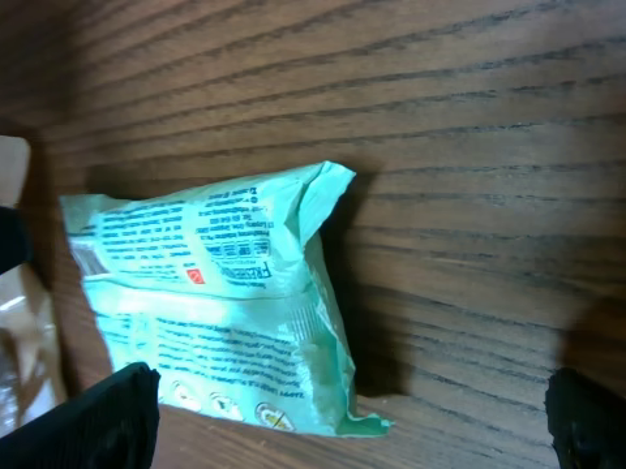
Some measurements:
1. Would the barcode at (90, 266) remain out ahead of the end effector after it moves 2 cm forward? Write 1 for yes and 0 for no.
1
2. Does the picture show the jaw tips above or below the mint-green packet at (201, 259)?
Below.
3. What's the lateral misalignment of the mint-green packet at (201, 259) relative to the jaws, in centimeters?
Left: 4.3 cm.
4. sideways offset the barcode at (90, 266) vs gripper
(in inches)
Left: 3.7 in.
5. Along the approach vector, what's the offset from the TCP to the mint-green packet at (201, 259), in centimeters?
2.7 cm.
